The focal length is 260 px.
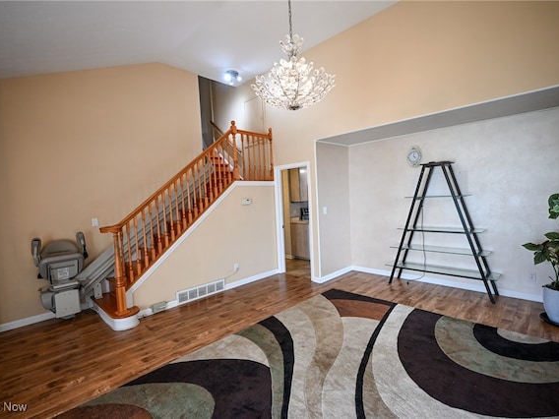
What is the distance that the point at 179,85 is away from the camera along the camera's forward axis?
5321mm

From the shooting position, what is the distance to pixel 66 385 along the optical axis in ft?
7.94

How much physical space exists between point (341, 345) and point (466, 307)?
1964 mm

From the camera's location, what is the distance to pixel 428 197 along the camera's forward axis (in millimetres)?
4253

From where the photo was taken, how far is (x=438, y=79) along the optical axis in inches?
128

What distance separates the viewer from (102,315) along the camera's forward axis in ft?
12.3

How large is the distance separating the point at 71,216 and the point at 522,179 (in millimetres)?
6450

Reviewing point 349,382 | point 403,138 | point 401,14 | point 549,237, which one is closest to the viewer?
point 349,382

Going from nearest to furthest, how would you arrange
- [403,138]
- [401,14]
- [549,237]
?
[549,237], [401,14], [403,138]

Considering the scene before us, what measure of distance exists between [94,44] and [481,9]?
15.5ft

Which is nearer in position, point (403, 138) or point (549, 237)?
point (549, 237)

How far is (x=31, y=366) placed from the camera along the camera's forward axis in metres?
2.74

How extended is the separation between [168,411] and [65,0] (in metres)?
3.70

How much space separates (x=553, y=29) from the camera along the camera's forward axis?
250 centimetres

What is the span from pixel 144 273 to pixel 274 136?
3378mm

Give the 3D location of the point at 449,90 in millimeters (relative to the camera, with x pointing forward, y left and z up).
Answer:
(3173, -2080, 1447)

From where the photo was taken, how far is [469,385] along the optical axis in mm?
2056

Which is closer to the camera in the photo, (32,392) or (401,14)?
(32,392)

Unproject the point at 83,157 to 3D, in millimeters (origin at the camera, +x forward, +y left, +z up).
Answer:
(4208, 3038, 799)

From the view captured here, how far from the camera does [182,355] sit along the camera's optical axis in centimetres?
271

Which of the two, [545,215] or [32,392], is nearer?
[32,392]

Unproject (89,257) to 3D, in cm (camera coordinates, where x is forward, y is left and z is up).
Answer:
(422, 295, -75)

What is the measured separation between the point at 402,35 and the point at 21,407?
220 inches
